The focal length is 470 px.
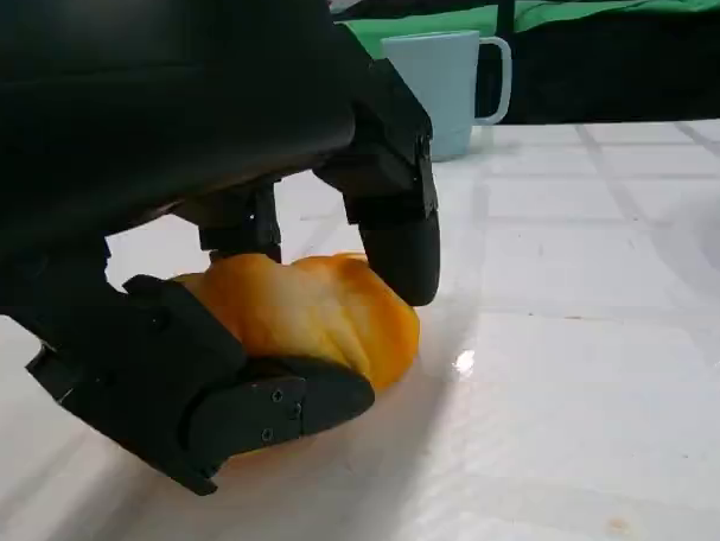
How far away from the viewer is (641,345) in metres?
0.170

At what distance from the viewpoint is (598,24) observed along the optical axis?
62.0 cm

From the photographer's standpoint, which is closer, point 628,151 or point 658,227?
point 658,227

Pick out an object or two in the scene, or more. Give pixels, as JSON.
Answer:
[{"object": "bread", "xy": [303, 310]}]

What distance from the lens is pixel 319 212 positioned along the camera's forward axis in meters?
0.316

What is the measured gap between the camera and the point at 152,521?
0.407ft

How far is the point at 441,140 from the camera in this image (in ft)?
1.234

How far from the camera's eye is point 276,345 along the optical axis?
0.107m

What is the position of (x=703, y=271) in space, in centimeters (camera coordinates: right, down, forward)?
(15.9, 0.0, 21.3)

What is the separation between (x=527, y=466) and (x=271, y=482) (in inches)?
2.84

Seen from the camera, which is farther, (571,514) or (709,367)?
(709,367)

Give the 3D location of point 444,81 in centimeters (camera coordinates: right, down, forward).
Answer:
(6.3, -14.2, 34.8)

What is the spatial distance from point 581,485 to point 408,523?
4.7cm

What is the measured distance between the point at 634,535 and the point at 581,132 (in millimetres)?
422

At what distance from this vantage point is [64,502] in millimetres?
131

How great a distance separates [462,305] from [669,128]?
381 millimetres

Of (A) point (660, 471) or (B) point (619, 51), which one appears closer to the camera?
(A) point (660, 471)

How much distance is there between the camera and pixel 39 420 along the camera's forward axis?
161 millimetres
